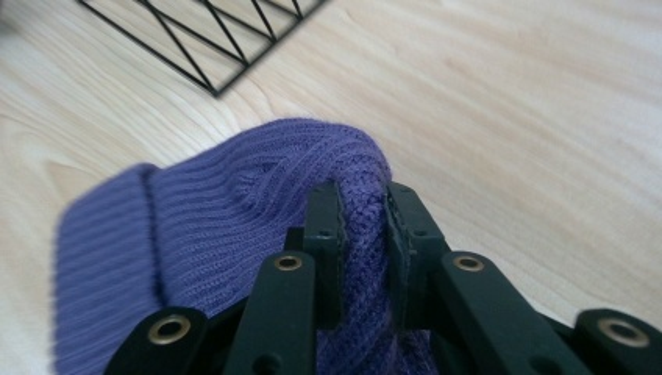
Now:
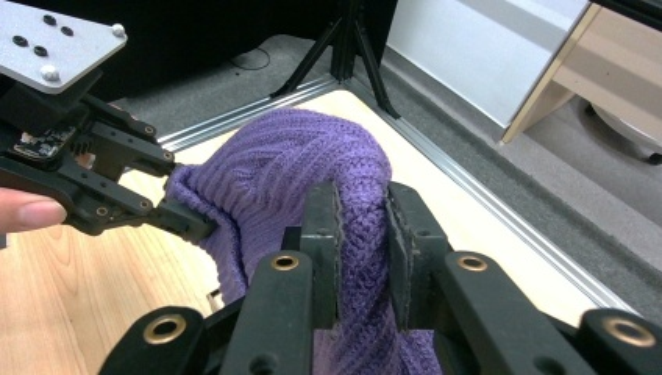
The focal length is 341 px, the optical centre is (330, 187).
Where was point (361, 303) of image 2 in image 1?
moved
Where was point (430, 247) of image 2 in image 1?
on the gripper
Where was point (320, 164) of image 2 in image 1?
moved
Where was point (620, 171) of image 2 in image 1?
out of view
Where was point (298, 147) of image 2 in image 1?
moved
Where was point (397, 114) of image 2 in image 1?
out of view
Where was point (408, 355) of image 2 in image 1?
moved
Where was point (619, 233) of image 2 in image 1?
out of view
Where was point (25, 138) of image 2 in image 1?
out of view
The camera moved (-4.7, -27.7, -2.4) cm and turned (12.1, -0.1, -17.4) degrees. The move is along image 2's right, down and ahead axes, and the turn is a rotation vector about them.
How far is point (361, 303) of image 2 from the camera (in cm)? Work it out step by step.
Match in image 1: it moved, so can't triangulate
Depth: about 8.9 cm
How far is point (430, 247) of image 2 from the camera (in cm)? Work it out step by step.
Match in image 1: it moves with the camera, so can't triangulate
Depth: about 7.5 cm
